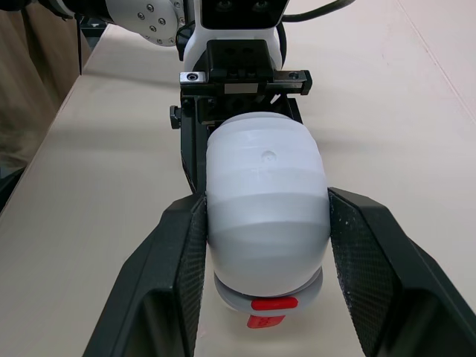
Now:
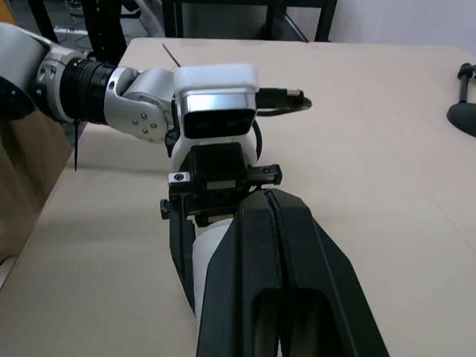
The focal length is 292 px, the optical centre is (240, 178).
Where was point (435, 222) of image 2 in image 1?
out of view
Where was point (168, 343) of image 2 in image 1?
hidden
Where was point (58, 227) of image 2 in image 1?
[67, 134]
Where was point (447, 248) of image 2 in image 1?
out of view
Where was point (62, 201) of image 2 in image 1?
[72, 110]
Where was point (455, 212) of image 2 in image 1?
out of view
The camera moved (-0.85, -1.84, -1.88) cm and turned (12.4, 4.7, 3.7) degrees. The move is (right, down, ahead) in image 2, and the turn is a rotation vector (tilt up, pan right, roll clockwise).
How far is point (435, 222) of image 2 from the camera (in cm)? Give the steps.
Same point in image 1: out of view, so can't triangulate
Depth by eye ≈ 28.8 cm
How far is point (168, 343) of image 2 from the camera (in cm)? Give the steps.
Same point in image 1: hidden, so can't triangulate
Depth by eye ≈ 18.7 cm
